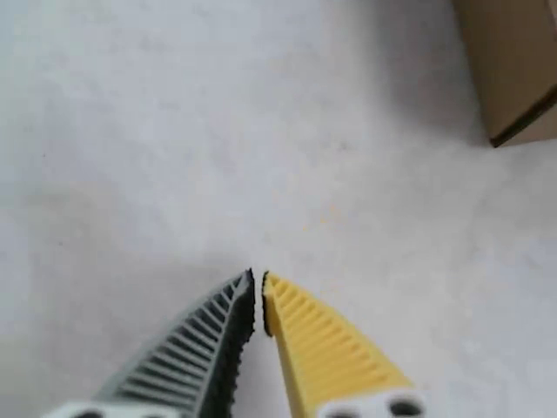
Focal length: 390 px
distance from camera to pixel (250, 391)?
roughly 17.1cm
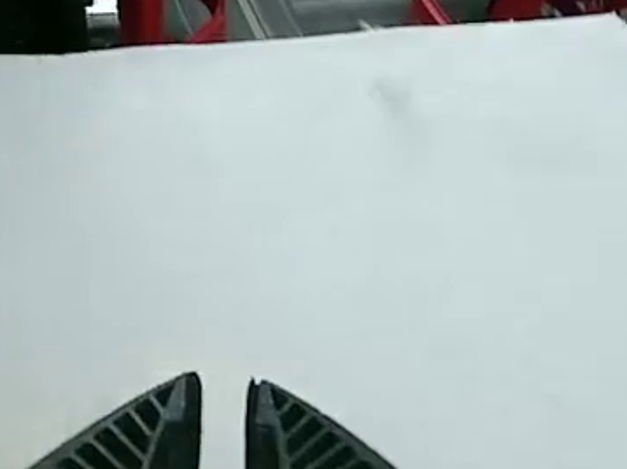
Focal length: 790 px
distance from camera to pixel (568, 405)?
roughly 37.6cm
